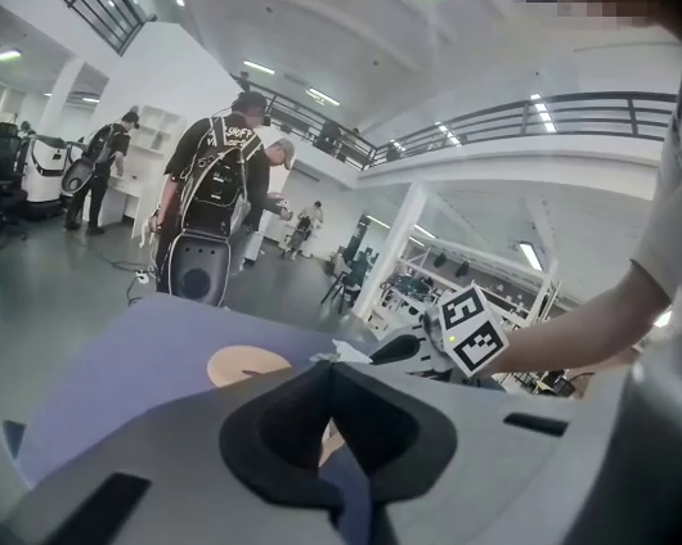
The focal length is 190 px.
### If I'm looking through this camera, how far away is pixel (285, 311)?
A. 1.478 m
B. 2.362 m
B.

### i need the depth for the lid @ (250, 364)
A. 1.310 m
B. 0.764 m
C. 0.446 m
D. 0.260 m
C.

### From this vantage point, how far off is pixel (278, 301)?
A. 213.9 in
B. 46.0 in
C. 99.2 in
C.

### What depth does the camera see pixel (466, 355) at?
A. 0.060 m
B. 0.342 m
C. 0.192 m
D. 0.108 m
C.

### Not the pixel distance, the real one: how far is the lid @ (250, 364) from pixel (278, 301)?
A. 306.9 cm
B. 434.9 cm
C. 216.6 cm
C.

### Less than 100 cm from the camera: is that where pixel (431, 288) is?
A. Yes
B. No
B.

